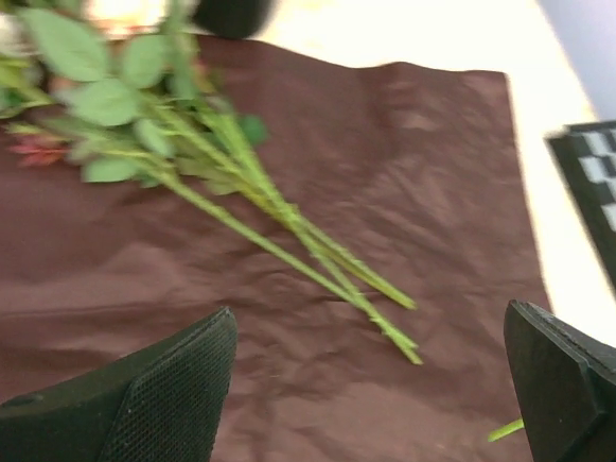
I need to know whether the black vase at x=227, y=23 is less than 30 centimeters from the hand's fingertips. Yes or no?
no

